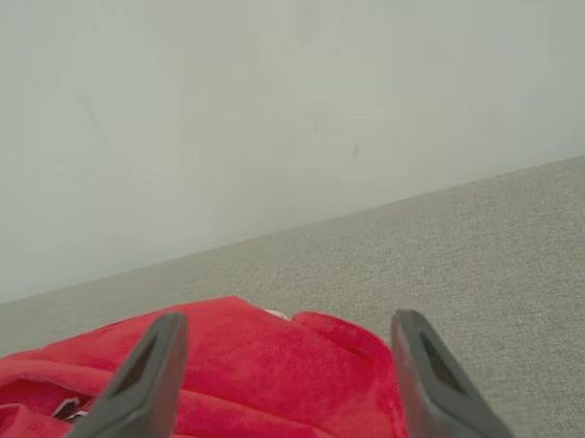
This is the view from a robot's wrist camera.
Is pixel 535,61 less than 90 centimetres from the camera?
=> Yes
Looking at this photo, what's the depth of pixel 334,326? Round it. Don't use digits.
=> Twenty-three centimetres
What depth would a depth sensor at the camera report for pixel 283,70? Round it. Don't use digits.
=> Fifty-one centimetres
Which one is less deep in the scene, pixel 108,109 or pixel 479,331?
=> Pixel 479,331
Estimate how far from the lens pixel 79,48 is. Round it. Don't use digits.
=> Fifty-four centimetres
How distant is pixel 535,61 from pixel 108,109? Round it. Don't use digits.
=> Forty-two centimetres
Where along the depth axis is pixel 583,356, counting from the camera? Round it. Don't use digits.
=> Twenty centimetres
